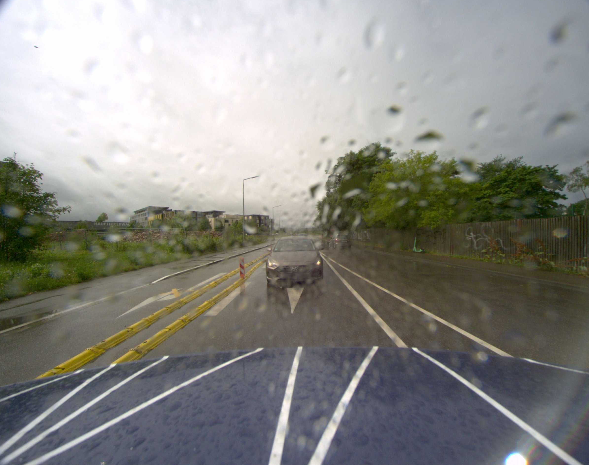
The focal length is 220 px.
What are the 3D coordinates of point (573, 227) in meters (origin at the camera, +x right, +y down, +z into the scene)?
(10.15, -0.18, 7.81)

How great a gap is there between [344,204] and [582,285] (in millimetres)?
20883

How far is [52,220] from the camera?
1284cm

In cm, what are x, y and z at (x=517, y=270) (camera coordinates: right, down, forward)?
(939, 158, 908)

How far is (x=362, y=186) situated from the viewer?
24644 mm

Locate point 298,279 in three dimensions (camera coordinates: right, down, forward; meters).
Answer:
(0.13, 1.38, 6.49)

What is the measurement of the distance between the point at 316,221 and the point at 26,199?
205 feet

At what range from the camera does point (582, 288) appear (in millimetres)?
6132

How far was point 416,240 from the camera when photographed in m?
17.4

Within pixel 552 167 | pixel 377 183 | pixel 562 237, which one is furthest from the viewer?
pixel 552 167

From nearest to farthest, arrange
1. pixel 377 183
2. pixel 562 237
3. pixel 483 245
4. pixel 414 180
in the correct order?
pixel 562 237
pixel 483 245
pixel 414 180
pixel 377 183

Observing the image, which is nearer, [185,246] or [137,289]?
[137,289]

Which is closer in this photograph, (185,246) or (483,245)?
(483,245)

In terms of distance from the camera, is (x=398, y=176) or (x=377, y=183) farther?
(x=377, y=183)

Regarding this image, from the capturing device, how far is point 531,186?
44.3m

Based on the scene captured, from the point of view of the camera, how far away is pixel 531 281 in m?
7.23

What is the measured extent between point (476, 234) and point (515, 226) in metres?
2.15

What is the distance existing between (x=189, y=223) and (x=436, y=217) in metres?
68.8

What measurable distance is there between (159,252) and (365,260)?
14242 millimetres

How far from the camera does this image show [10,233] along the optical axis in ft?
36.0

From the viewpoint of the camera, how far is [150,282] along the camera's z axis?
8033 mm

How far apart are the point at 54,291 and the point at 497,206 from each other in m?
67.1

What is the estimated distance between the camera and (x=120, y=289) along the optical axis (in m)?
7.27
